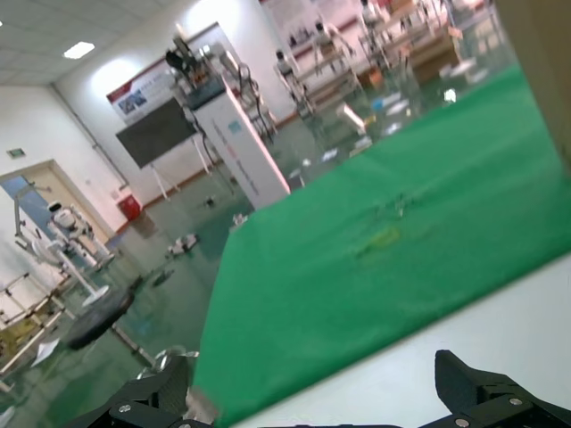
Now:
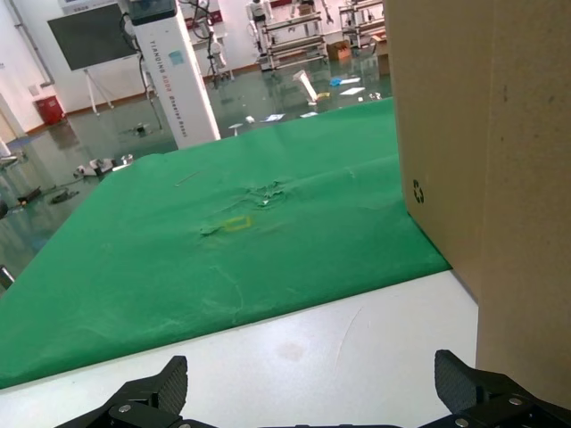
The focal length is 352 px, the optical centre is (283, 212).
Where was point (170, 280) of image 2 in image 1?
[351, 298]
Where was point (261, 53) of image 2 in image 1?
[297, 102]
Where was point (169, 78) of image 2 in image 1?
[232, 146]
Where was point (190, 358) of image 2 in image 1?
[416, 355]
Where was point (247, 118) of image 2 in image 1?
[304, 162]
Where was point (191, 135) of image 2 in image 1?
[262, 192]
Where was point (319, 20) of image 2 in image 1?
[343, 55]
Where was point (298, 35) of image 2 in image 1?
[326, 75]
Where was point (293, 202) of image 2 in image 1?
[430, 205]
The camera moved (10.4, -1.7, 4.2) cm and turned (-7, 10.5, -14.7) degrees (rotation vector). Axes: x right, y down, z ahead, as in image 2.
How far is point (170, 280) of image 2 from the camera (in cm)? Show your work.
In image 1: (351, 298)
Lens distortion: small
Corrected for the turn = (351, 298) rotated by (7, -10.5, 14.7) degrees = (268, 259)
Parallax in x = 268 − 170 = 98 px
Pixels from centre = 268 − 283 = -15 px
Depth = (focal length × move right − pixels from centre × move ahead) ÷ parallax = (352 × 10.4 − (-15) × 4.2) ÷ 98 = (3660.8 − (-63)) ÷ 98 = 3723.8 ÷ 98 = 38.0 cm
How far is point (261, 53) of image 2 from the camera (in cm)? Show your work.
In image 1: (297, 102)
Lens distortion: small
Corrected for the turn = (297, 102) rotated by (7, -10.5, 14.7) degrees = (267, 52)
Parallax in x = 267 − 261 = 6 px, too small to triangulate
Depth by eye ≈ 578.2 cm
